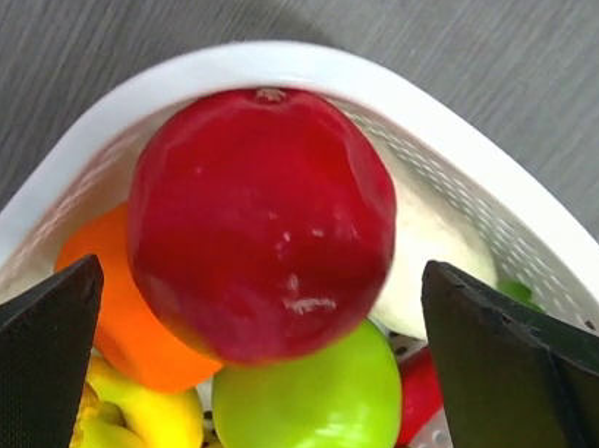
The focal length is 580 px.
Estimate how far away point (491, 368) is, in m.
0.105
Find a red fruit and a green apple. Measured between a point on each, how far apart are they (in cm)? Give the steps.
Red fruit: at (254, 223), depth: about 13.4 cm
Green apple: at (312, 417), depth: about 20.9 cm
Difference across the image: about 7.6 cm
Depth difference = 20.9 - 13.4 = 7.5 cm
Total distance = sqrt(difference across the image^2 + depth difference^2) = sqrt(7.6^2 + 7.5^2) = 10.7 cm
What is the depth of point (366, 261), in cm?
14.5
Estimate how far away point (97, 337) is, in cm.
20.4
